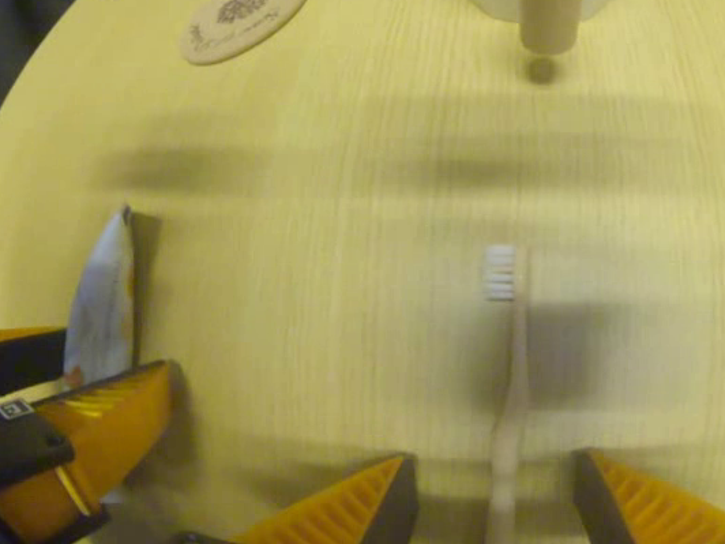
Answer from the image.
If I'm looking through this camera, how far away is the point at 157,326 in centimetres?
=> 20.1
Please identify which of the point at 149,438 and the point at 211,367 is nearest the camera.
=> point at 149,438
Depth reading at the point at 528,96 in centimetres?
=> 16.3
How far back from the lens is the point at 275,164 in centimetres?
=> 19.5
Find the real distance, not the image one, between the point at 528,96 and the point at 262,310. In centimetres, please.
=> 15.1
